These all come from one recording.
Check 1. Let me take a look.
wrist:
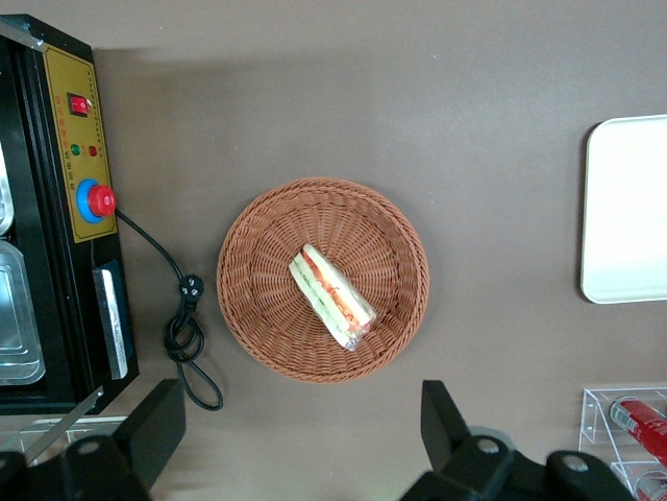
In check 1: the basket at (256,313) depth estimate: 0.605 m
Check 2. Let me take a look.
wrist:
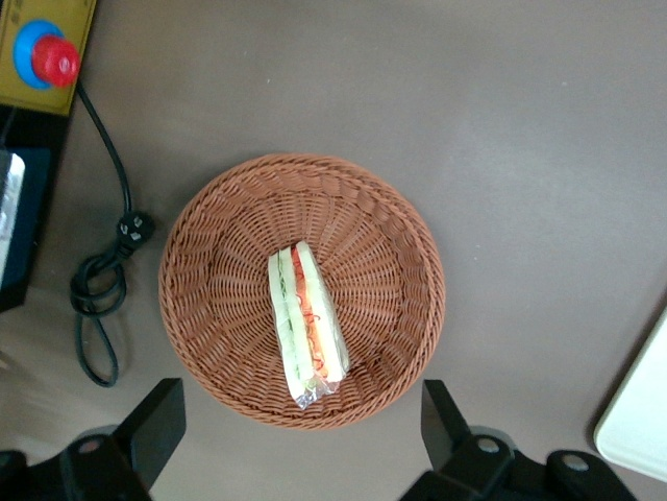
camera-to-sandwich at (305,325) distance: 0.377 m
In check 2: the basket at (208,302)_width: 0.290 m
